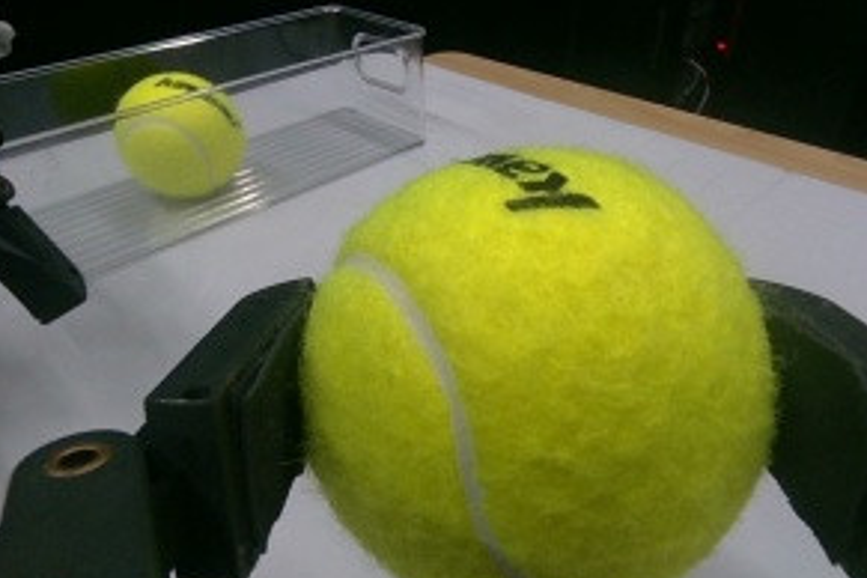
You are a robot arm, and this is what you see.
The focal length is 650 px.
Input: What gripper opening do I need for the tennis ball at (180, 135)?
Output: 6 cm
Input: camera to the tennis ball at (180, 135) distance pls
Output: Close to 31 cm.
